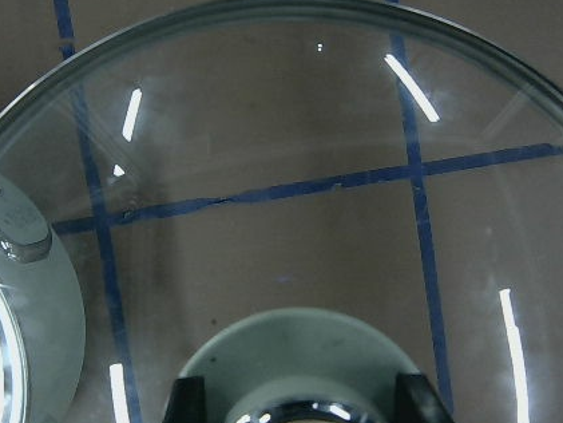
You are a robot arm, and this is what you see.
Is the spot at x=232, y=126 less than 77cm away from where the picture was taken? Yes
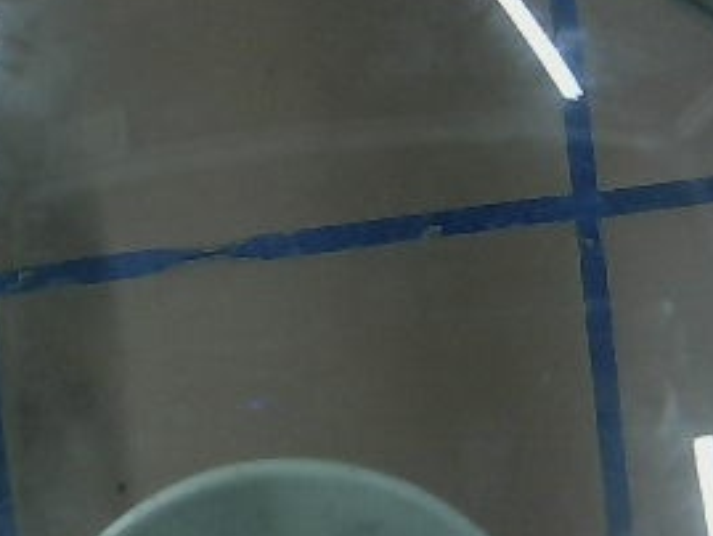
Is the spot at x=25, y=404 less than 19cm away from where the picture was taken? No
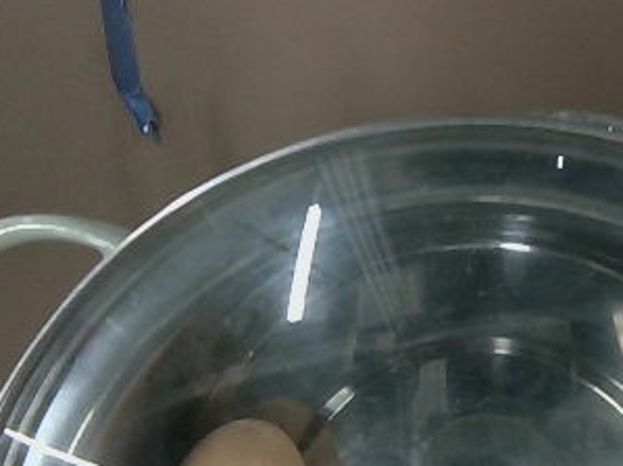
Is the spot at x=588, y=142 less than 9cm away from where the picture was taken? No
